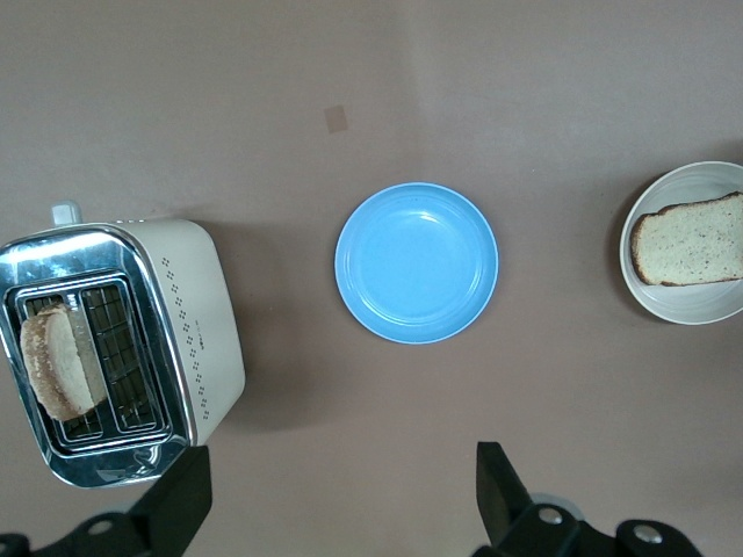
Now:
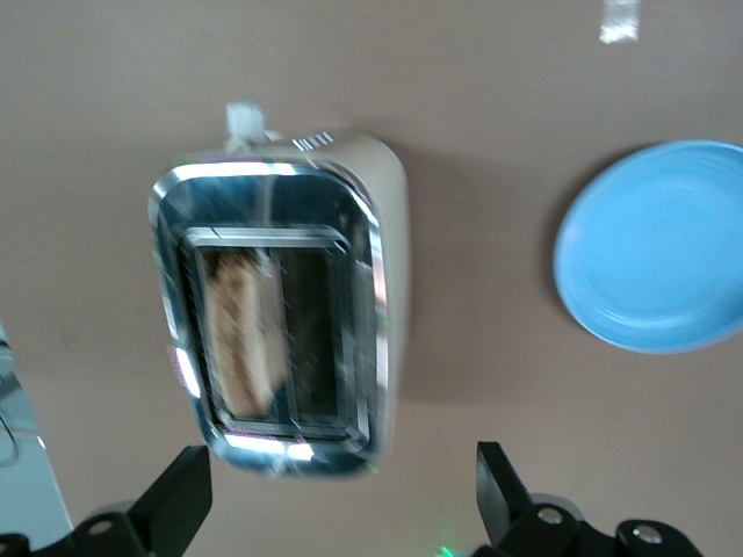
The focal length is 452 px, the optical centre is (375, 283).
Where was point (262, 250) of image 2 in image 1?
[70, 293]
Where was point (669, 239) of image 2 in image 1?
[416, 255]
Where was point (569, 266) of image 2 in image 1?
[351, 288]
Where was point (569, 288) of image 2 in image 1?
[356, 305]
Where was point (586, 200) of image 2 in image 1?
[346, 236]
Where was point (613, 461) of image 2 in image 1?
[447, 449]
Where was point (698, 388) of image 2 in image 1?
[485, 368]
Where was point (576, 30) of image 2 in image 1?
[309, 128]
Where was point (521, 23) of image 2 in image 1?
[273, 129]
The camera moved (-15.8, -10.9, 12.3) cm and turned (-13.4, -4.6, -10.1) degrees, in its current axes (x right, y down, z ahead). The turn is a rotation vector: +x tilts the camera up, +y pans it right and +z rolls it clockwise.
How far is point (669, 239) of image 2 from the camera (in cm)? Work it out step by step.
In image 1: (416, 255)
Lens distortion: small
Corrected for the turn = (416, 255) rotated by (13.4, 4.6, 10.1) degrees = (470, 156)
Disparity in x = 470 - 669 = -199 px
Pixels from centre = 470 - 375 = 95 px
Depth = (focal length * move right - pixels from centre * move ahead) / disparity = (452 * (-15.8) - 95 * 12.3) / (-199) = (-7141.6 - 1168.5) / (-199) = -8310.1 / (-199) = 41.8 cm
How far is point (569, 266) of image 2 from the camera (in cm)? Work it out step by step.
In image 1: (351, 288)
Lens distortion: small
Corrected for the turn = (351, 288) rotated by (13.4, 4.6, 10.1) degrees = (396, 180)
Disparity in x = 396 - 569 = -173 px
Pixels from centre = 396 - 375 = 21 px
Depth = (focal length * move right - pixels from centre * move ahead) / disparity = (452 * (-15.8) - 21 * 12.3) / (-173) = (-7141.6 - 258.3) / (-173) = -7399.9 / (-173) = 42.8 cm
